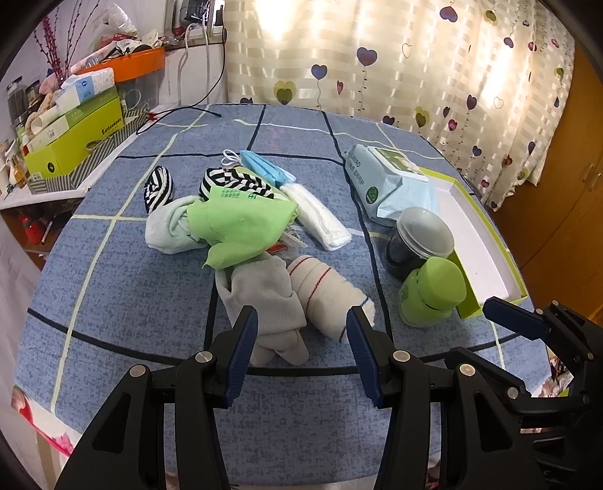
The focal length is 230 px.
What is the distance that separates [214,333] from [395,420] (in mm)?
162

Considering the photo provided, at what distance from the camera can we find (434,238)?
210 mm

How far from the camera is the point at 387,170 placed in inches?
10.41

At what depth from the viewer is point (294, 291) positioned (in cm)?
17.2

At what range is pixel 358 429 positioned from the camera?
5.58 inches

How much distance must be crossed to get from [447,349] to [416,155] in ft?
1.553

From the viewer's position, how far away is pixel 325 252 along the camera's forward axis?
0.250 metres

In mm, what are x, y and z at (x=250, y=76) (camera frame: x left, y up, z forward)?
(136, 488, 494)

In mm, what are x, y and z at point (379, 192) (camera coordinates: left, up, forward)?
(-101, 76, 273)

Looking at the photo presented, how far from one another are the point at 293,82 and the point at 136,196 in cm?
50.9

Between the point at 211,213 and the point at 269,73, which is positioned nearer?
the point at 211,213

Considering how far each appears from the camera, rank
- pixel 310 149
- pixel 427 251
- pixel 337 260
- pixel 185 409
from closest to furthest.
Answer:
pixel 185 409 < pixel 427 251 < pixel 337 260 < pixel 310 149

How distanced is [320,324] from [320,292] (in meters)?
0.025

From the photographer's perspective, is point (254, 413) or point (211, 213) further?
point (211, 213)

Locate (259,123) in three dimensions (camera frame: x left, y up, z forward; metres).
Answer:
(0.088, 0.286, 0.449)

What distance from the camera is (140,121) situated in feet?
1.378

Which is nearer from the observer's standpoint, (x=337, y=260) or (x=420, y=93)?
(x=337, y=260)

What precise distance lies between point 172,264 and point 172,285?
2.4 centimetres

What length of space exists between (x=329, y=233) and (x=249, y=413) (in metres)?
0.180

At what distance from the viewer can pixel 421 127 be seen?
65.1 centimetres

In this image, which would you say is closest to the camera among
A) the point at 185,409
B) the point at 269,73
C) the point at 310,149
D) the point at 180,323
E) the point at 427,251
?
the point at 185,409

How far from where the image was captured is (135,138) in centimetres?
39.4

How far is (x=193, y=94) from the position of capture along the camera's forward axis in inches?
22.40
